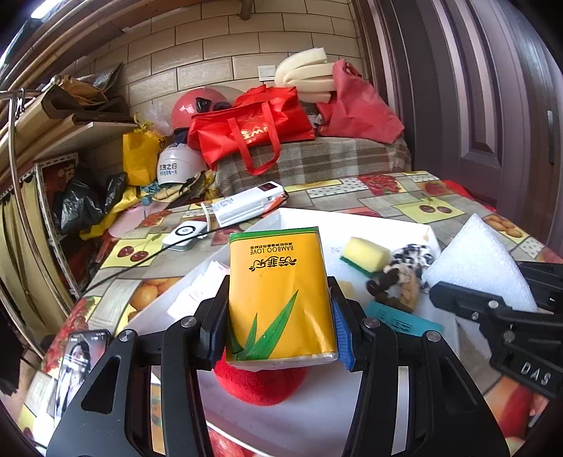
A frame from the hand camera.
- Next, the distance between the teal card at (398,322) and the yellow sponge at (366,251).
A. 56 centimeters
B. 16 centimeters
C. 30 centimeters
D. 9 centimeters
- D. 9 centimeters
- How far from the camera would you say the white helmet at (178,167) is?
A. 72 centimeters
B. 26 centimeters
C. 43 centimeters
- A. 72 centimeters
- If I'm looking through this camera, how far away is the black-and-white spotted plush at (410,257)?
A. 21 centimeters
B. 45 centimeters
C. 15 centimeters
D. 31 centimeters
- A. 21 centimeters
- Estimate depth: the teal card at (398,322).
A. 96 centimeters
B. 27 centimeters
C. 14 centimeters
D. 51 centimeters
- C. 14 centimeters
- Compare the white power bank at (250,206) with the red tote bag at (246,130): which one is closer to the camera?
A. the red tote bag
B. the white power bank
- B. the white power bank
- distance from camera to the surface at (220,146)?
A. 30 centimeters
B. 63 centimeters
- B. 63 centimeters
- Does the yellow tissue pack at (278,295) appear closer to the camera than the white tray at (431,234) in this picture?
A. Yes
B. No
- A. Yes
- How much greater is the camera distance to the surface at (323,147) than to the yellow sponge at (366,251)?
A. 28 centimeters
B. 47 centimeters
- B. 47 centimeters
